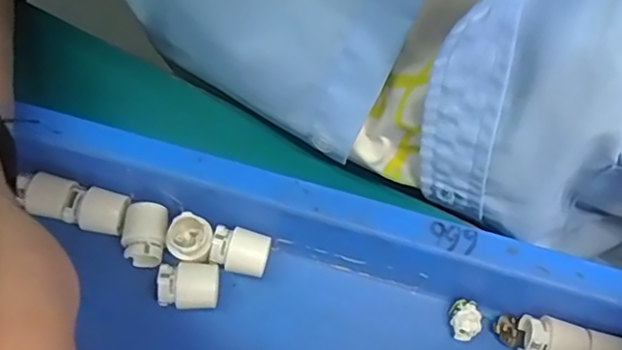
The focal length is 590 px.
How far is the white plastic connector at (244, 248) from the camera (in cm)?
28.6
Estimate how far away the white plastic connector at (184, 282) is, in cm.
27.6
